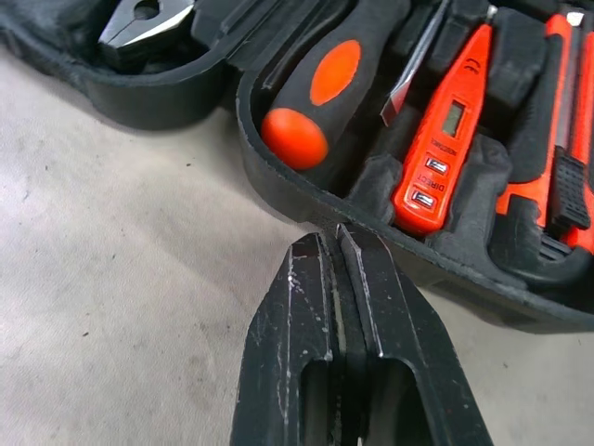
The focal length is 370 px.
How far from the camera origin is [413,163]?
0.392 feet

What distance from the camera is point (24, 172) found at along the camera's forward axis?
110 mm

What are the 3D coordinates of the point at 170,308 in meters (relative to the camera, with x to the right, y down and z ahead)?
(-0.036, 0.024, 0.103)

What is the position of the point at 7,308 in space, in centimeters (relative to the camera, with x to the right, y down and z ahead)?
(-7.6, 2.2, 9.5)

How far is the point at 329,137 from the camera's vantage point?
114mm

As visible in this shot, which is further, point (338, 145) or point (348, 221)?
point (338, 145)

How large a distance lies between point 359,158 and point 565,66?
0.101m

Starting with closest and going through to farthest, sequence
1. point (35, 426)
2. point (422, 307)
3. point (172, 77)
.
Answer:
point (422, 307), point (35, 426), point (172, 77)

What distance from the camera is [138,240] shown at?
0.109m

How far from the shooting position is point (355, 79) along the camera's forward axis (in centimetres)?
11.9

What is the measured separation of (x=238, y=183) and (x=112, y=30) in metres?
0.058

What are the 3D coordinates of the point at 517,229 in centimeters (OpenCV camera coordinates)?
(7.0, 0.2, 11.6)

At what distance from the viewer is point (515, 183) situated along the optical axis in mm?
125

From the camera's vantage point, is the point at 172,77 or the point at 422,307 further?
the point at 172,77

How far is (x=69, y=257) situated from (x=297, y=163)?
0.071 m

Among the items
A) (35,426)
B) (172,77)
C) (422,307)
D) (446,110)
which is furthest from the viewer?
(446,110)

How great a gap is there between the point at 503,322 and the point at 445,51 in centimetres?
10.4

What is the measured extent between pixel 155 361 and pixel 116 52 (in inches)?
3.49

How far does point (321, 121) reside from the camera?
11.2cm

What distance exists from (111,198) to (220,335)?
0.177ft

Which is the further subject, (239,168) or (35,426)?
(239,168)

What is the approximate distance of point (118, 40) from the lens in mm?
106

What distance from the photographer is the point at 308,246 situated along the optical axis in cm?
8.1
